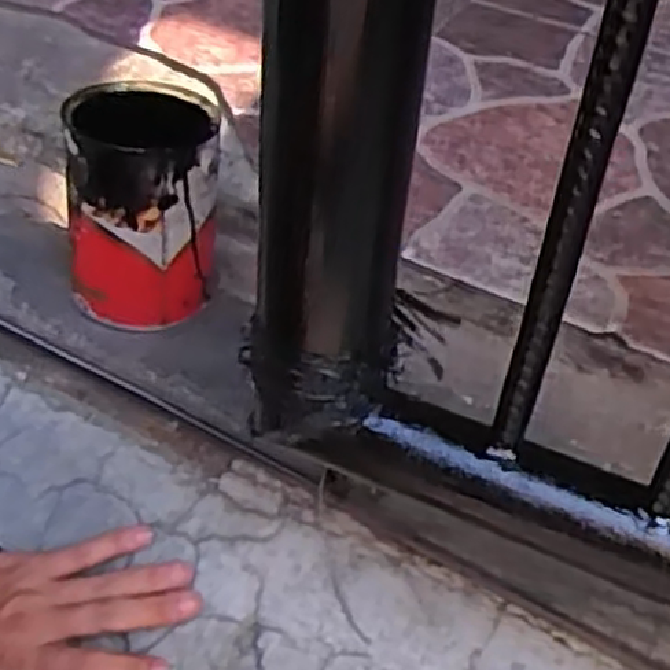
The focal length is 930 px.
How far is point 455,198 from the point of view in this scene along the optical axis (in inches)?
28.32

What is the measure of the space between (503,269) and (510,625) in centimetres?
26.0

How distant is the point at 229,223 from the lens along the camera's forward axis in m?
0.727

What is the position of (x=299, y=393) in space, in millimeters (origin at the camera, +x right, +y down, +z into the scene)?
(-14, 24, 385)

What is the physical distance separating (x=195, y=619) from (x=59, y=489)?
4.95 inches

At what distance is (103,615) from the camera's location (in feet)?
1.693

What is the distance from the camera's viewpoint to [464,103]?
0.816 m

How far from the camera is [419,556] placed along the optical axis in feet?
1.707

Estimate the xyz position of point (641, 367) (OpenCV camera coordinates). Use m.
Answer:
(0.202, 0.021, 0.616)

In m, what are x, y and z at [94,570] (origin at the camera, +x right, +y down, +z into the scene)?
(-0.139, 0.136, 0.536)

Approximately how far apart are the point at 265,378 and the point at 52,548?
24.1cm

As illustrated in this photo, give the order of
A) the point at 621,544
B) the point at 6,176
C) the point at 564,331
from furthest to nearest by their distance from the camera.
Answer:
the point at 6,176, the point at 564,331, the point at 621,544

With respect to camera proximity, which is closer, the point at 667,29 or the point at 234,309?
the point at 234,309

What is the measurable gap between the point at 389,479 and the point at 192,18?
0.653 meters

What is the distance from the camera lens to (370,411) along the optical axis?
0.409 m

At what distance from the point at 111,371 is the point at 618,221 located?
0.386 metres

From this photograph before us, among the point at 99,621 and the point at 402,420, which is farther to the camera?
the point at 99,621

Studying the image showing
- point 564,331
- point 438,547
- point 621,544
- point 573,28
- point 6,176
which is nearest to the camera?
point 621,544

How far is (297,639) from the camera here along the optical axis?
0.514 metres

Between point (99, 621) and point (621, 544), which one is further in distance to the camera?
point (99, 621)

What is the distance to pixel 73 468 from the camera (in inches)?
23.04

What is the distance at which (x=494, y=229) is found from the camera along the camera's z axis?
0.690m

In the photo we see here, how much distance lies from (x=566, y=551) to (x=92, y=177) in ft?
1.188
